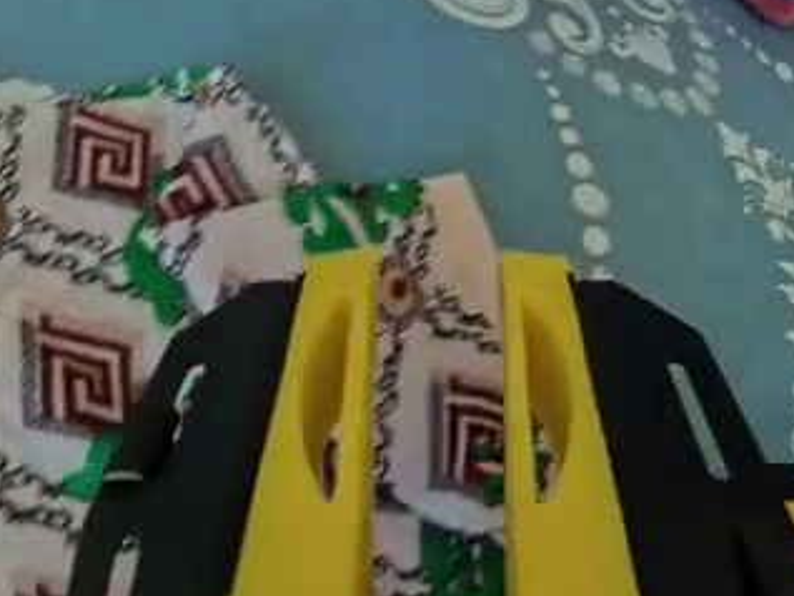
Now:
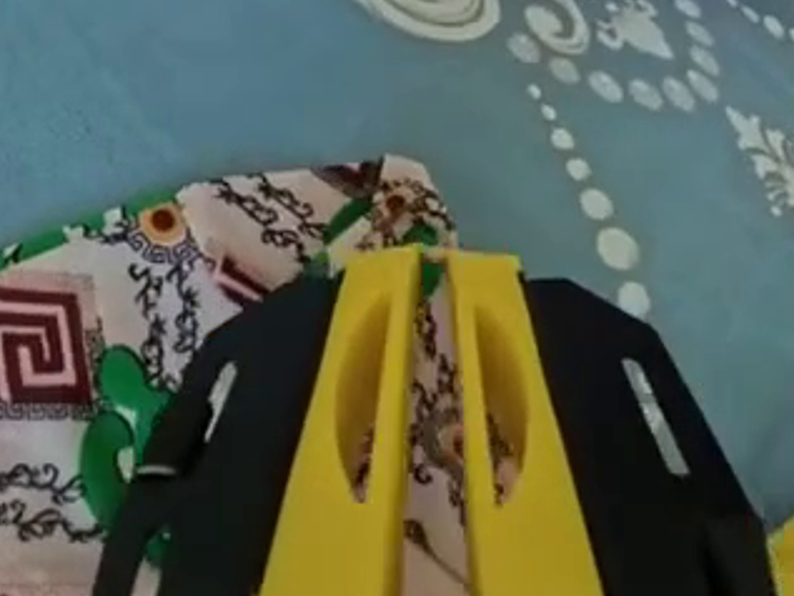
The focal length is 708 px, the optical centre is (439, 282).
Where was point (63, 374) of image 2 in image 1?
[130, 178]
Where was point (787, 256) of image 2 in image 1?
[751, 247]
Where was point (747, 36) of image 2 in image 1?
[755, 73]
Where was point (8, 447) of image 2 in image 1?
[77, 216]
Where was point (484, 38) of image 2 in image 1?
[510, 29]
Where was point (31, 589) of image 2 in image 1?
[69, 316]
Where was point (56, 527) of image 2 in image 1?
[101, 279]
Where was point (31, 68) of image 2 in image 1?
out of view
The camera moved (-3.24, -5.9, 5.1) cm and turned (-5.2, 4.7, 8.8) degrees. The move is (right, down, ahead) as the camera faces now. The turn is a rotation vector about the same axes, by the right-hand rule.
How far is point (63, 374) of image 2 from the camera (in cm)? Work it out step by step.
Same point in image 1: (130, 178)
Lens distortion: too large to triangulate
Depth by eye ≈ 15.9 cm
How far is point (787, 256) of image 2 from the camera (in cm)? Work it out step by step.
Same point in image 1: (751, 247)
Lens distortion: too large to triangulate
Depth by eye ≈ 29.7 cm
